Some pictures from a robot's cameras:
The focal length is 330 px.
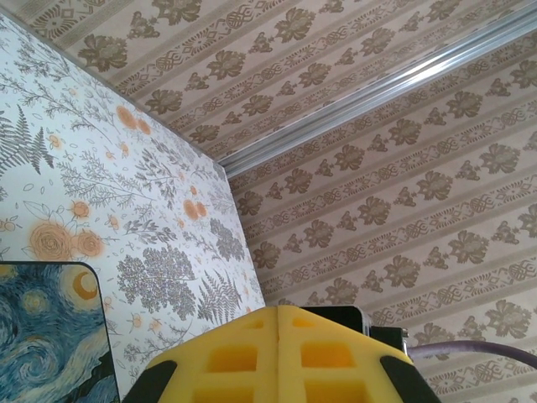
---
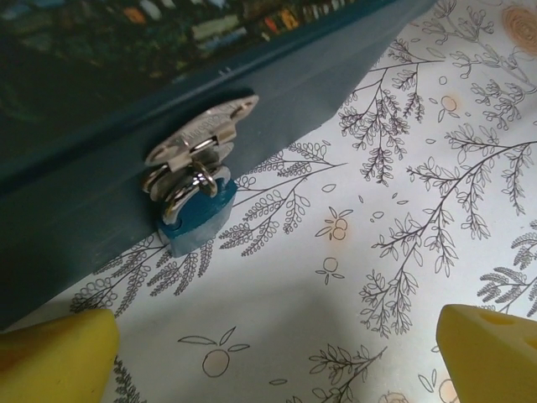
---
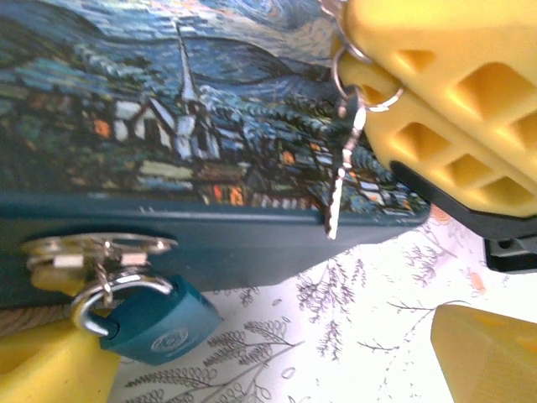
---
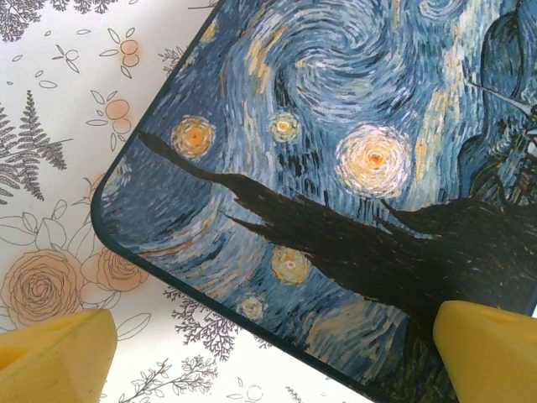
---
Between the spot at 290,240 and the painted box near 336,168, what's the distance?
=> roughly 2.5 cm
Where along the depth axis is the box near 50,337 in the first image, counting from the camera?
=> roughly 19.0 cm
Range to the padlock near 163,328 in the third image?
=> roughly 7.8 cm
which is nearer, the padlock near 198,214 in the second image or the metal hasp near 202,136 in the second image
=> the metal hasp
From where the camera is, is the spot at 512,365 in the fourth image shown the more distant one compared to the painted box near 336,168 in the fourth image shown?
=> no
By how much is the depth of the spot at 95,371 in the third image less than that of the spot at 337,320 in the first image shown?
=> 10.1 cm
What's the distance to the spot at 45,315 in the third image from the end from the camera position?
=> roughly 9.5 cm
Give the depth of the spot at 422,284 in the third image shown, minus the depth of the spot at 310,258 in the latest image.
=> 10.3 cm
